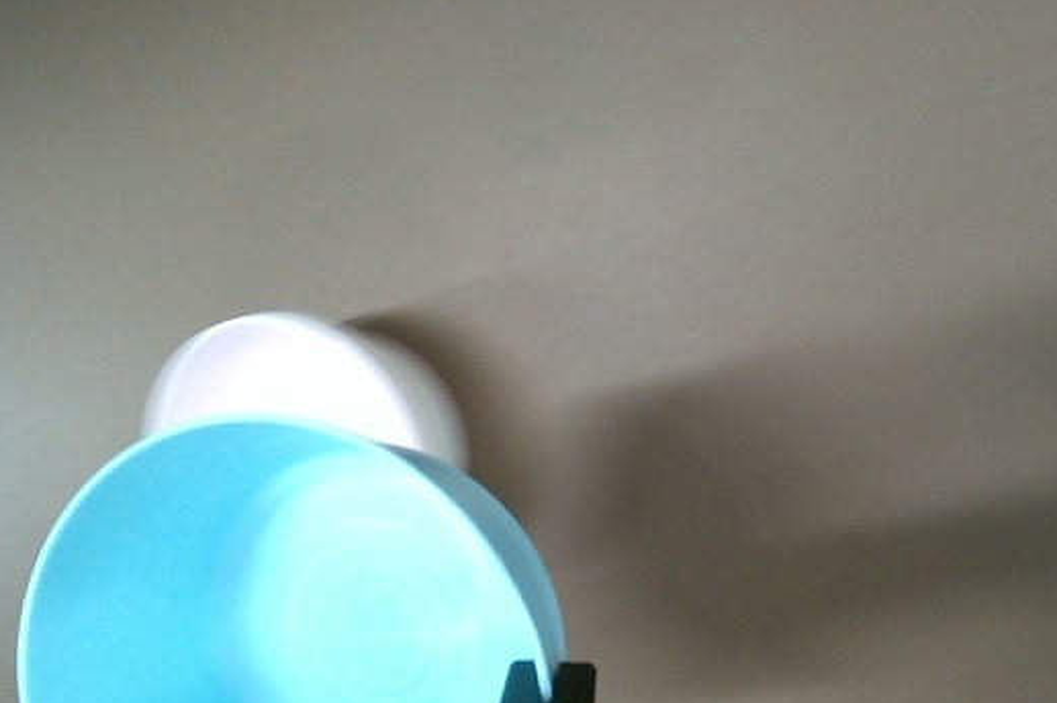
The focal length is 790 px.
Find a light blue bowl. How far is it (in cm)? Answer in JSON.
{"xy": [268, 601], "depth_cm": 19.4}
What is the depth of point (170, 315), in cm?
35.5
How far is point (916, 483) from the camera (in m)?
0.270
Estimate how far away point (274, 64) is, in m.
0.317
